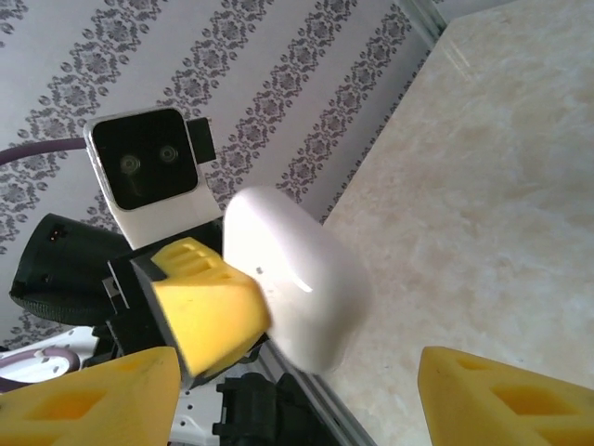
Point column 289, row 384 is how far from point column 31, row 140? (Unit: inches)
21.5 in
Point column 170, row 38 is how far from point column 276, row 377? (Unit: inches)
23.5 in
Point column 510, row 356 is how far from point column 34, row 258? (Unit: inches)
16.7 in
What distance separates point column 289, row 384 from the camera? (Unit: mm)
574 mm
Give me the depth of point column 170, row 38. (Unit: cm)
59.9 cm
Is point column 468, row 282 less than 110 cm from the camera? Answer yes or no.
yes
